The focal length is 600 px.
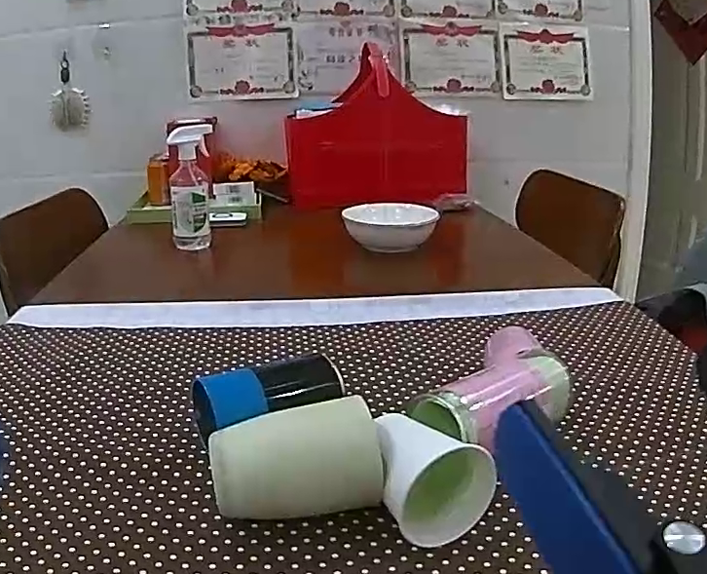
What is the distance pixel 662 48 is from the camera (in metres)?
2.254

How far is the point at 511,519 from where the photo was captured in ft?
1.287

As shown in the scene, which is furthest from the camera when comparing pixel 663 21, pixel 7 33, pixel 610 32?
pixel 663 21

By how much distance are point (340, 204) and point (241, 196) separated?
0.226 metres

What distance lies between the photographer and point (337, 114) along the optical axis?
128.3cm

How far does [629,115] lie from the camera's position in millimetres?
1589

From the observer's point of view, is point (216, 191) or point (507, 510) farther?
point (216, 191)

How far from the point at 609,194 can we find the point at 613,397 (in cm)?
68.6

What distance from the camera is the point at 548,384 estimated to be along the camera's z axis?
0.462 meters

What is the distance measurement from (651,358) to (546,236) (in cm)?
73.6

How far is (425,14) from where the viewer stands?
142.5 cm

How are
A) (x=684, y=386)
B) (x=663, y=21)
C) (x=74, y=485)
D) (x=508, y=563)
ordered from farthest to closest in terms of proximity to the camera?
(x=663, y=21)
(x=684, y=386)
(x=74, y=485)
(x=508, y=563)

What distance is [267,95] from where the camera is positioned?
144.2cm

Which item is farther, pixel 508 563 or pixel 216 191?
pixel 216 191

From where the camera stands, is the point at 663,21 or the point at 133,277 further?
the point at 663,21

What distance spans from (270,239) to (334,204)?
12.28 inches

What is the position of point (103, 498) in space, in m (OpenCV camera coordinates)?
(-0.177, 0.159, 0.394)

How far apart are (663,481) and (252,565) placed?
31.7cm

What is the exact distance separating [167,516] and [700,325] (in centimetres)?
81.4

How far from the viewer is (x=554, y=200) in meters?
1.307

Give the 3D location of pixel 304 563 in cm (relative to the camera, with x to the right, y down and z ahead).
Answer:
(-2.5, 17.6, 35.3)

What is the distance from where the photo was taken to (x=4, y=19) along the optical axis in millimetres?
1269

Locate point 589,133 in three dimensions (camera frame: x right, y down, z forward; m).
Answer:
(0.690, -0.419, 1.588)
